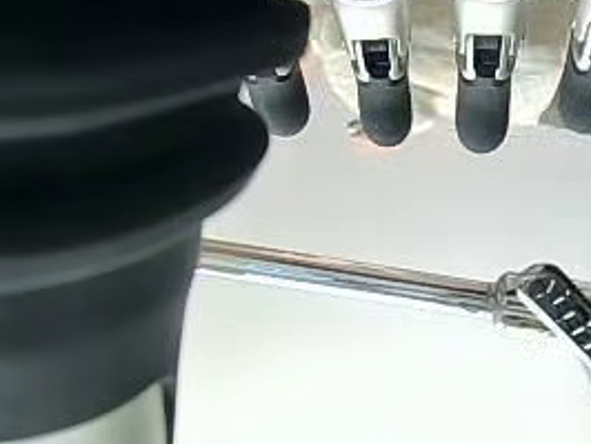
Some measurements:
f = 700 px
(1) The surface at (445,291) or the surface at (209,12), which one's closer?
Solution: surface at (209,12)
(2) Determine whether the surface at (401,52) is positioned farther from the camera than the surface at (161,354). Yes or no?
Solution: yes
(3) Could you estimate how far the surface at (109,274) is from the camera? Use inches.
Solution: 2.4
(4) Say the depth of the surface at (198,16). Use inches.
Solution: 2.4
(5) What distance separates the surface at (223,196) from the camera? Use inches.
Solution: 2.7
